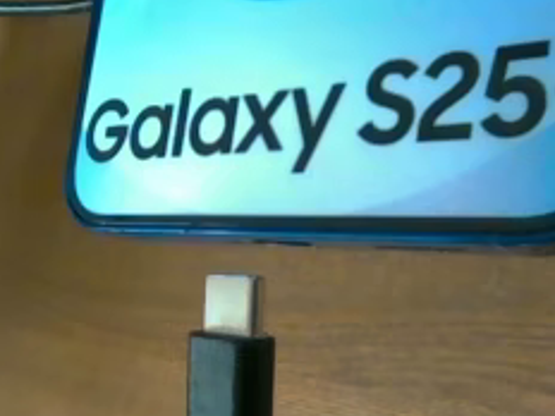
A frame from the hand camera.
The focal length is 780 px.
| the point at [278, 252] distance from the point at [257, 87] (cm) | 34.0 |
| range to the point at [257, 87] (cm) | 12.3 |
| the point at [120, 206] z distance from camera (cm) | 13.5 |
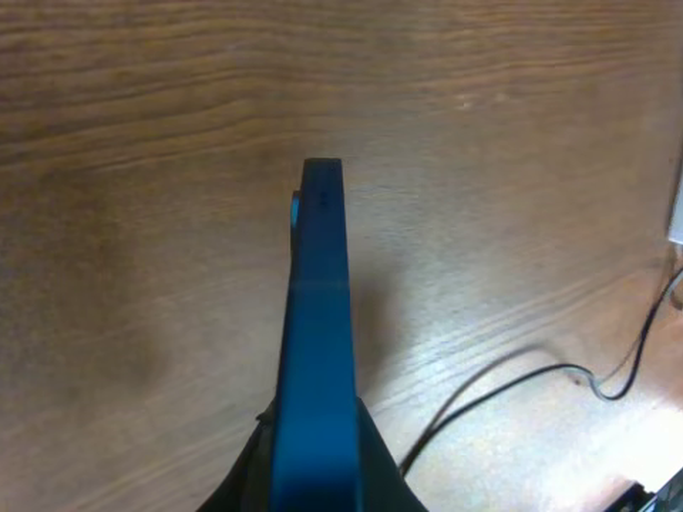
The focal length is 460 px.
| the point at [104, 258] distance from the point at [416, 162] (cm) | 15.0 |
| range to the point at [44, 292] (cm) | 15.9 |
| the point at [586, 218] z distance from camera (cm) | 33.5 |
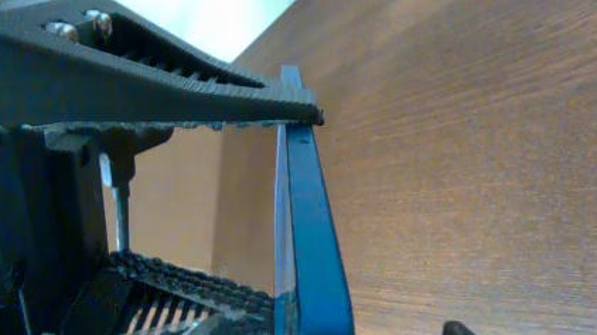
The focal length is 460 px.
| the point at [311, 214] distance from the point at [432, 248] (cm) | 29.1 |
| range to the point at [242, 64] (cm) | 87.7 |
| the point at [50, 33] z distance from camera (cm) | 10.2 |
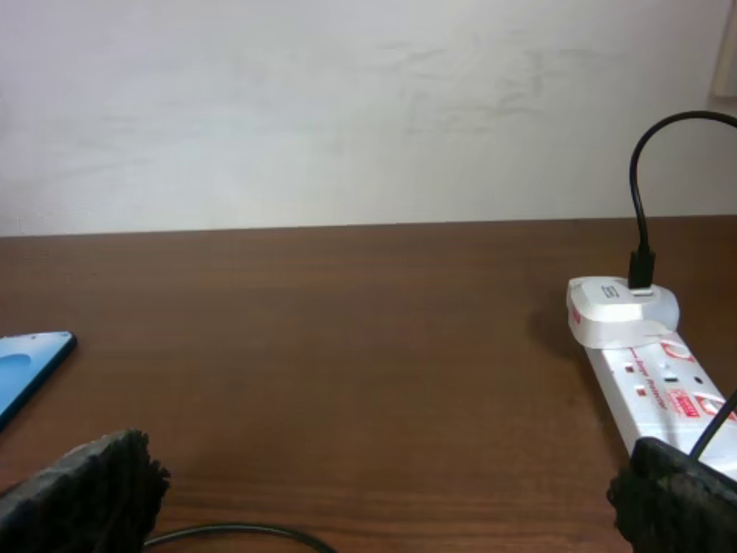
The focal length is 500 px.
| the point at [539, 440] distance from the point at [432, 346] (cm) | 11.8 |
| range to the point at [539, 440] (cm) | 31.2 |
| the point at [432, 346] z distance from camera (cm) | 40.4 |
